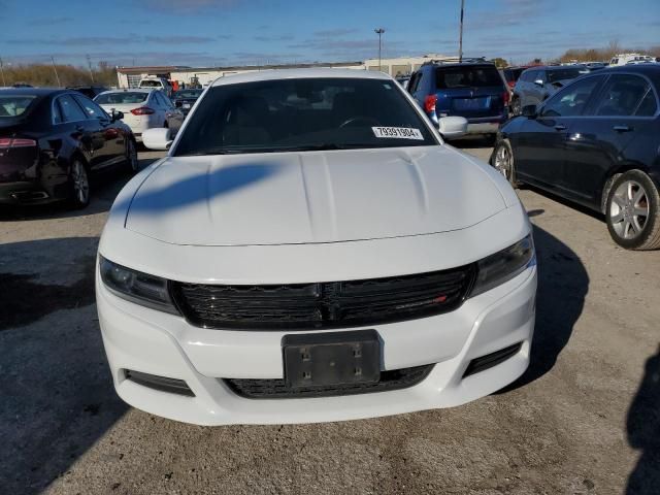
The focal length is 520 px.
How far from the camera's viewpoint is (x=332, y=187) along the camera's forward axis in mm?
2357

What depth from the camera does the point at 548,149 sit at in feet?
18.3

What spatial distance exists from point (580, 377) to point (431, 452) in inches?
38.4

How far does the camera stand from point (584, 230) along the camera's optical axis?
16.5 feet

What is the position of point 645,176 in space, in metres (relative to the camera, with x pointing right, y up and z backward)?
(2.53, 0.57, -4.19)

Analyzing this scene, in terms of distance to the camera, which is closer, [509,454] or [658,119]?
[509,454]

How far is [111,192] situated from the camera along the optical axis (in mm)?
7508

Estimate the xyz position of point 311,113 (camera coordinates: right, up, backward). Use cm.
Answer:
(-12, 86, -335)

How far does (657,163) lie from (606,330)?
173cm

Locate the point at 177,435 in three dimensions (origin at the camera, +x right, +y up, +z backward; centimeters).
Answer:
(-67, -83, -231)

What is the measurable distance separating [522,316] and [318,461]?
101 cm

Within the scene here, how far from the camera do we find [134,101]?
12.1 meters

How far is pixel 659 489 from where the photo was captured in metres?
1.92

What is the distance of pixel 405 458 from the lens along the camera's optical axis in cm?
214

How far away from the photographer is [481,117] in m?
9.98

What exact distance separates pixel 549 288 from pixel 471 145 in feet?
26.7

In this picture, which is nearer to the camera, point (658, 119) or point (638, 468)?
point (638, 468)

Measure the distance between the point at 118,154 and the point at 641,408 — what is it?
7569 mm

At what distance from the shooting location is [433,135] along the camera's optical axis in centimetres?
324

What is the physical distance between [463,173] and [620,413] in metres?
1.30

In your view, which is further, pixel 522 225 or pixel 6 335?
pixel 6 335

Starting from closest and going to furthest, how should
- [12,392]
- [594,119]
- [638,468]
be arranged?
[638,468], [12,392], [594,119]

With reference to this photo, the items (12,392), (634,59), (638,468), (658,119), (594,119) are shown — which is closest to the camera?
(638,468)
